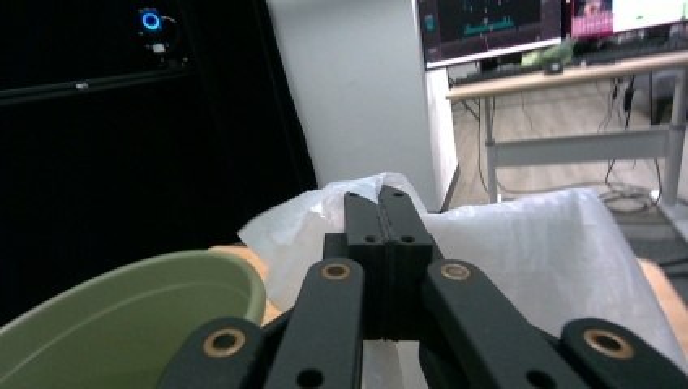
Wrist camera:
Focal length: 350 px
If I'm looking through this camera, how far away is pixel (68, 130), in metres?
1.14 metres.
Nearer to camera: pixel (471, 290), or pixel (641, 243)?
Pixel (471, 290).
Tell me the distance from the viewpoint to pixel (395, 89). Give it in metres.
1.76 metres.
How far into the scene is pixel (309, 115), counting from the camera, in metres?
1.96 metres.
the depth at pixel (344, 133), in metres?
1.93 metres.
